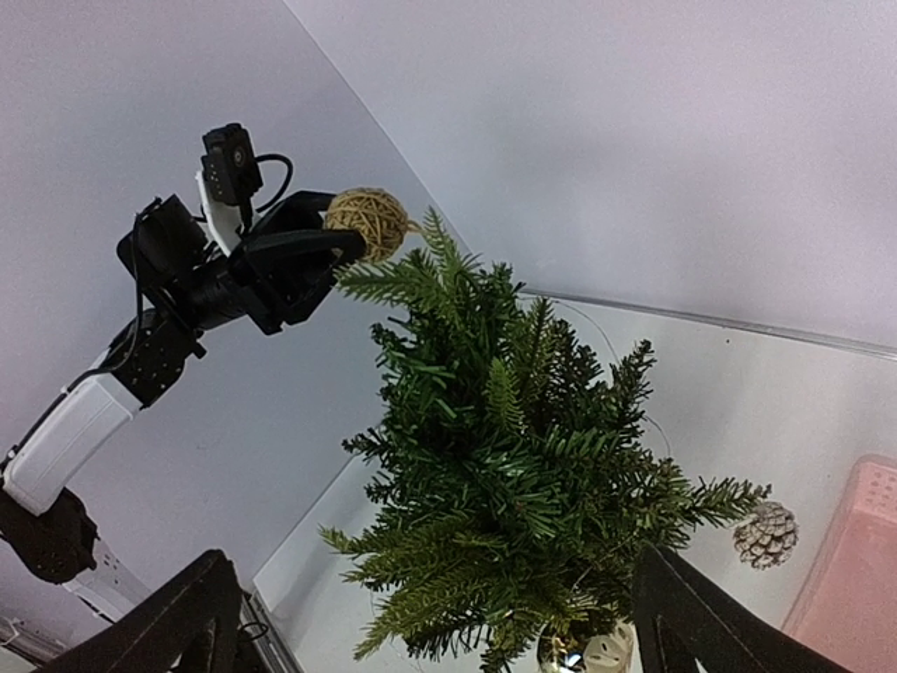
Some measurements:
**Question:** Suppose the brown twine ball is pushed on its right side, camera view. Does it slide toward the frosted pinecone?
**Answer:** no

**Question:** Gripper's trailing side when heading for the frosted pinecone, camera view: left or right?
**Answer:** left

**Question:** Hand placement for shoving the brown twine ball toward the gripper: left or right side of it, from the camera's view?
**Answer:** left

